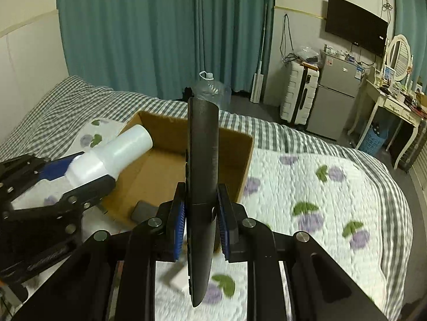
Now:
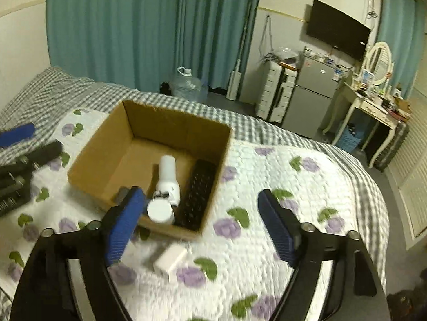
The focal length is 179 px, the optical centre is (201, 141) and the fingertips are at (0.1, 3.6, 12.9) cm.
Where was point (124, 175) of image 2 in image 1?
[142, 188]
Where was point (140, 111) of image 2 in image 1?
[157, 122]
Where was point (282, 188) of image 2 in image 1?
[307, 201]
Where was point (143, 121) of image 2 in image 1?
[161, 132]
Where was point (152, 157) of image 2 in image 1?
[172, 169]
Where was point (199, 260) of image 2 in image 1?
[217, 277]
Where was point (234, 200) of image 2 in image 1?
[257, 214]
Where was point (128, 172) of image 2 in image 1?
[147, 184]
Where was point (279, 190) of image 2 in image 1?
[304, 203]
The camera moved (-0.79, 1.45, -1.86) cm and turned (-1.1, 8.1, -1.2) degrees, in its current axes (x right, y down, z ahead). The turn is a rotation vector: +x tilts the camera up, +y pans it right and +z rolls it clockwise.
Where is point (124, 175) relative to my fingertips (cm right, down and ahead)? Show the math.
In image 1: (142, 188)
Lens distortion: too large to triangulate
Depth ≈ 34.3 cm
Right of the camera ≈ -15.9 cm
Down from the camera ≈ 6.9 cm
From the fingertips = (right, down, depth) − fingertips = (-15.9, 6.9, 34.3) − (0.1, 3.6, 12.9) = (-16.0, 3.3, 21.4) cm
Between the fingers? no
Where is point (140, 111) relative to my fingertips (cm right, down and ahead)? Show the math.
In image 1: (157, 122)
Lens distortion: too large to triangulate
Depth ≈ 33.1 cm
Right of the camera ≈ -11.7 cm
Down from the camera ≈ -5.8 cm
From the fingertips = (right, down, depth) − fingertips = (-11.7, -5.8, 33.1) − (0.1, 3.6, 12.9) = (-11.8, -9.4, 20.2) cm
Between the fingers? no
